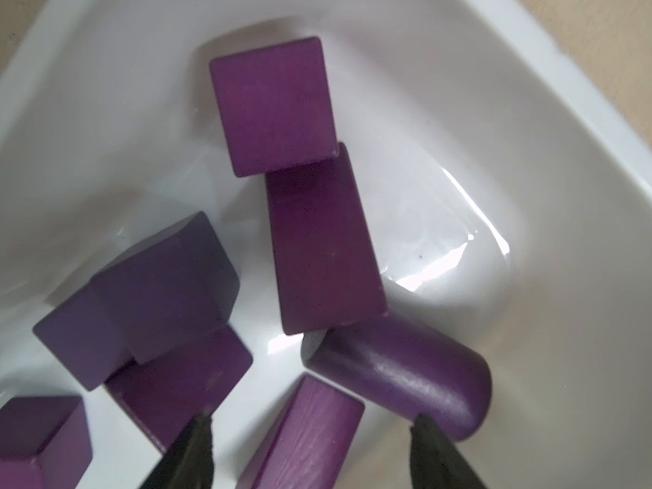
Between pixel 488,412 and pixel 396,261, how far is it?
a. 0.579 m b. 0.125 m c. 0.058 m d. 0.269 m
c.

Which has the larger depth value, pixel 420,472 or pixel 453,167?
a. pixel 453,167 b. pixel 420,472
a.

From where this photo was taken, how far away is pixel 488,412?
a. 0.637 m b. 0.065 m c. 0.298 m d. 0.140 m
d.

